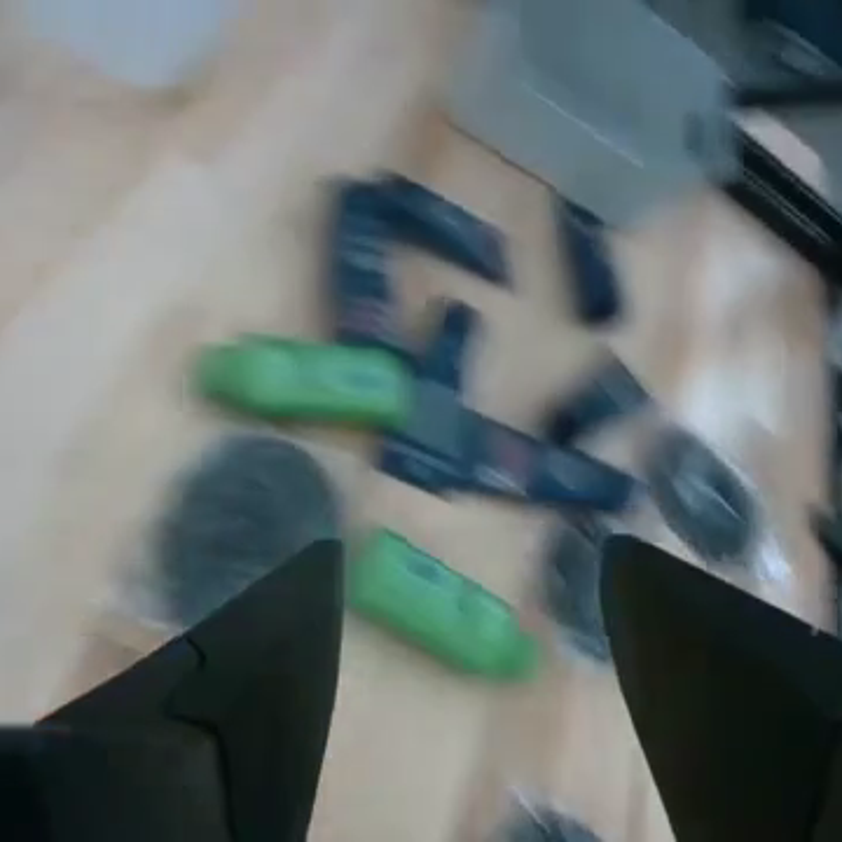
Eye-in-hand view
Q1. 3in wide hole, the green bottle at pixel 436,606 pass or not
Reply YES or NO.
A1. YES

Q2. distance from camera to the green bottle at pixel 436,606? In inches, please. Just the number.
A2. 12.9

